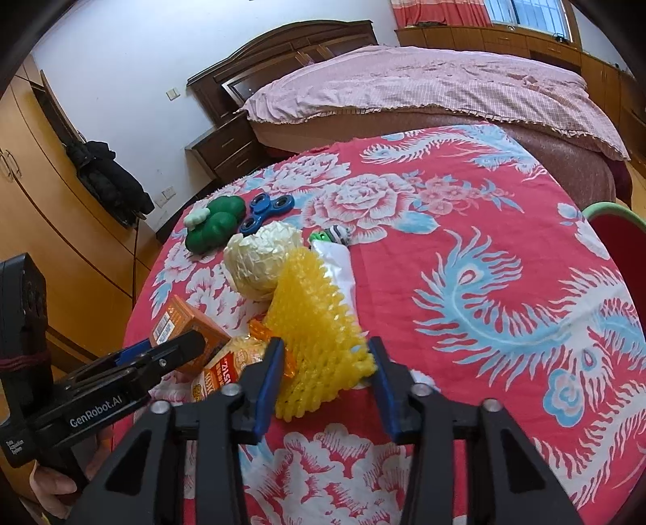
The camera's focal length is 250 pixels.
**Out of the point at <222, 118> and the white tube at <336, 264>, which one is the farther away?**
the point at <222, 118>

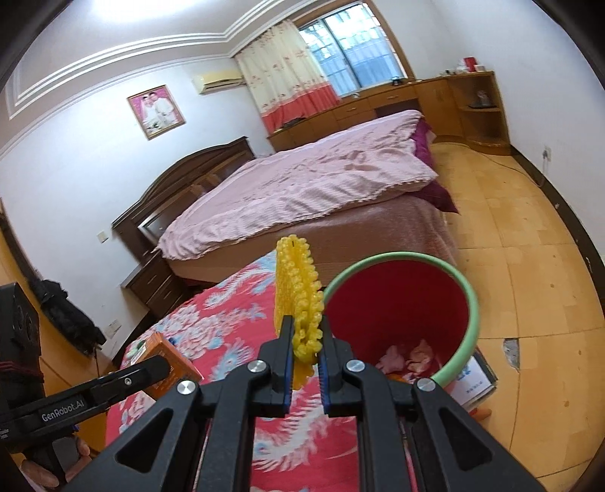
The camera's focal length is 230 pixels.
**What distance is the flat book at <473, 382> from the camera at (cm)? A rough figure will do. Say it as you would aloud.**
thirty-two centimetres

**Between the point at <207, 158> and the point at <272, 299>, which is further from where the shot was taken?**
the point at <207, 158>

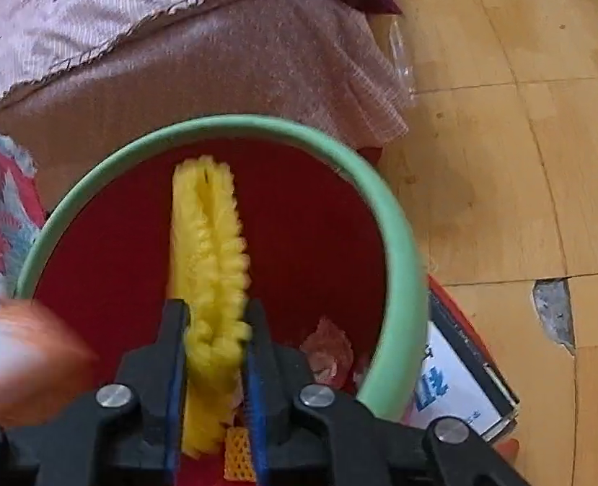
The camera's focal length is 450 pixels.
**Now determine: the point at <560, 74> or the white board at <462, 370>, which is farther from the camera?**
the point at <560, 74>

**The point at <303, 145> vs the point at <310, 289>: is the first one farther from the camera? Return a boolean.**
false

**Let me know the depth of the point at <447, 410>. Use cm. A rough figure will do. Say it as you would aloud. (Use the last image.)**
thirty-six centimetres

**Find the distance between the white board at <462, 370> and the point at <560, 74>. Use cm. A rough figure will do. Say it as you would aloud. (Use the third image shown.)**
eighty-seven centimetres

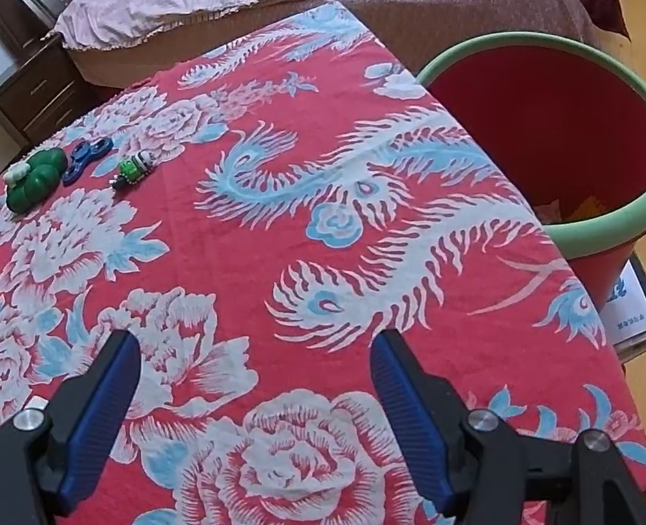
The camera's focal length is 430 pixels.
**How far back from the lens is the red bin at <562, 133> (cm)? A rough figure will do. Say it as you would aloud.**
thirty-nine centimetres

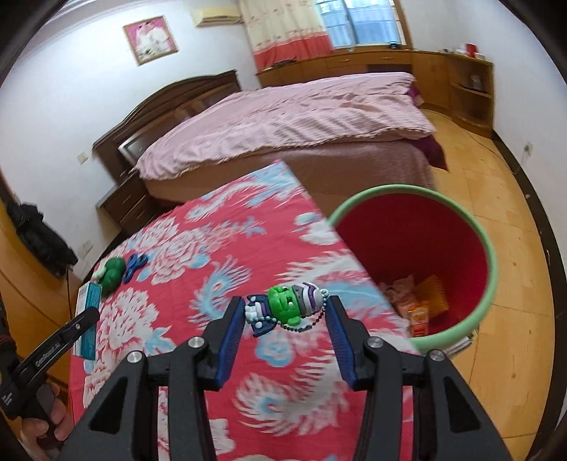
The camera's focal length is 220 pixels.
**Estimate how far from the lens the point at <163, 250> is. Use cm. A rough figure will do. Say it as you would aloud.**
thirty-five centimetres

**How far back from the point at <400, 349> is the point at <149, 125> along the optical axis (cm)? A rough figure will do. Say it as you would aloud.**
one hundred forty-six centimetres

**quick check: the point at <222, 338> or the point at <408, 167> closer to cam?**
the point at <222, 338>

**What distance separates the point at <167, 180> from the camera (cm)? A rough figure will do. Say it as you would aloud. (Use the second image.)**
two hundred centimetres

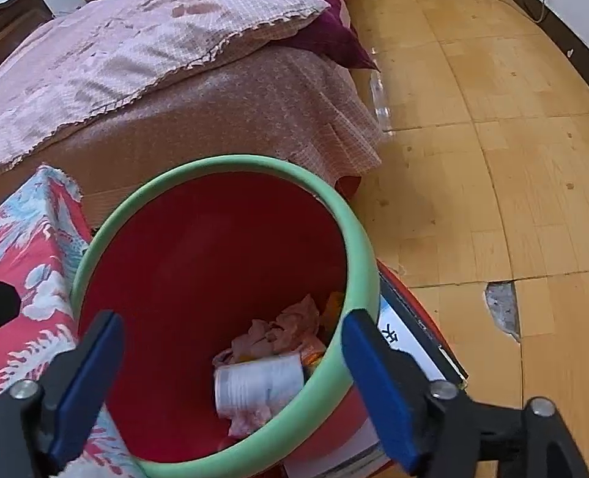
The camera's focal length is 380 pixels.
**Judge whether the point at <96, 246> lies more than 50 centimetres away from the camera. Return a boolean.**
false

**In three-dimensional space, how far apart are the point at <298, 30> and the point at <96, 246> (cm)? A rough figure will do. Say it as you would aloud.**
forty-seven centimetres

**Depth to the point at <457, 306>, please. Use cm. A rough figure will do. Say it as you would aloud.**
sixty-nine centimetres

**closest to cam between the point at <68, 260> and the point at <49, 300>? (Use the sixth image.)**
the point at <49, 300>

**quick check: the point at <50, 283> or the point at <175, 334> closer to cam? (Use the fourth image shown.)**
the point at <175, 334>

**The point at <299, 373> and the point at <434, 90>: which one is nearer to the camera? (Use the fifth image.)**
the point at <299, 373>

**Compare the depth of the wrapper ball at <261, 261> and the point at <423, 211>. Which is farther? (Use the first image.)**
the point at <423, 211>

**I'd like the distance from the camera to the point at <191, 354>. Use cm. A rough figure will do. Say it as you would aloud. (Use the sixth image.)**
thirty-nine centimetres

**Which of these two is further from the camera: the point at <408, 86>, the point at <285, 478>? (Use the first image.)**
the point at <408, 86>

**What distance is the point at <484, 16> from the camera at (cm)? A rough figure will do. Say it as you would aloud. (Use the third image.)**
one hundred eight centimetres

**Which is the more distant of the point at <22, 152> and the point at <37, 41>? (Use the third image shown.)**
the point at <37, 41>

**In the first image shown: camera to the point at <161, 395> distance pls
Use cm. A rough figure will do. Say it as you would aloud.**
eighteen centimetres

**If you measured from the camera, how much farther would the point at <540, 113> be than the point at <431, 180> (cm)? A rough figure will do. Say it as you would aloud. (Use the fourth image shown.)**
fourteen centimetres

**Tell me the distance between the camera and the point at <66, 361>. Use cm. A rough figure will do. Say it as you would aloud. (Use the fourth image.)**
twenty-five centimetres

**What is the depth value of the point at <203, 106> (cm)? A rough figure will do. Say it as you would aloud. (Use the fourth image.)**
forty centimetres

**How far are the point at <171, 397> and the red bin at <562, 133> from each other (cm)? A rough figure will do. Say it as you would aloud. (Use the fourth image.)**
forty-four centimetres

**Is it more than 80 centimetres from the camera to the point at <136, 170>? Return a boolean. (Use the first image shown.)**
true

